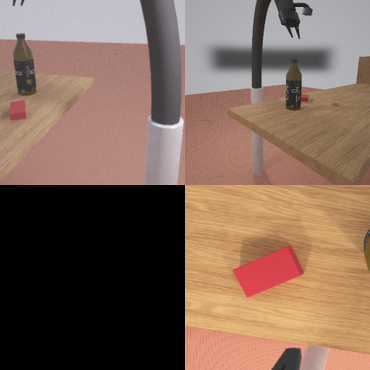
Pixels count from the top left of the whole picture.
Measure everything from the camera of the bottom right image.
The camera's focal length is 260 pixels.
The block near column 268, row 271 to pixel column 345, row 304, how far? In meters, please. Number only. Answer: 0.122
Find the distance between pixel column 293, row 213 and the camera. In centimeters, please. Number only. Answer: 37.9
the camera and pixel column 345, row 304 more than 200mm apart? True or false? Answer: True.
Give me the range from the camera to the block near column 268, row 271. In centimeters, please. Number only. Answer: 38.3
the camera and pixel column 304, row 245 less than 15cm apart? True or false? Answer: False.
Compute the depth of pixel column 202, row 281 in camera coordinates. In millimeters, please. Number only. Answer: 443
